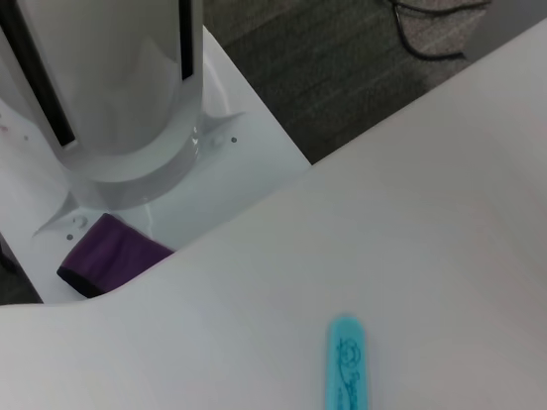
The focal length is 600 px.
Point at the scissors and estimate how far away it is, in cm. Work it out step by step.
Location: (347, 396)
Endpoints: (325, 395), (367, 395)
Size in pixels = 367 − 325 = 42 px
Real size ≈ 1.6 cm
Depth = focal length × real size ÷ size in pixels = 600 × 1.6 ÷ 42 = 22.9 cm
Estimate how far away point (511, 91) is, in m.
0.29
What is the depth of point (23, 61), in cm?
50.5
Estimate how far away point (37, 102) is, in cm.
55.7
